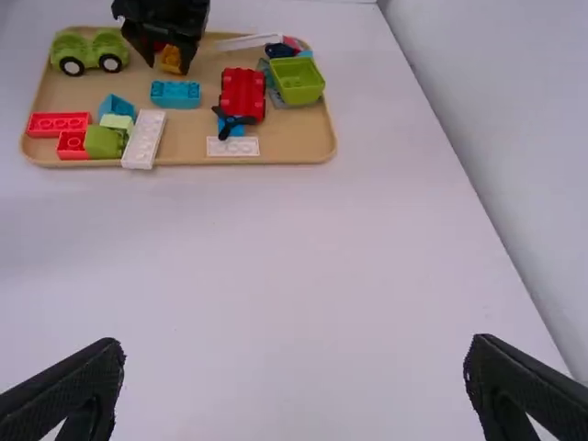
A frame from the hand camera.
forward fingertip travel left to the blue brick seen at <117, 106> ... 39.1 cm
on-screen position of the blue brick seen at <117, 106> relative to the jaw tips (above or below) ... above
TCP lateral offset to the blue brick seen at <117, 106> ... 22.3 cm left
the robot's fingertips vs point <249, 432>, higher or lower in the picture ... higher
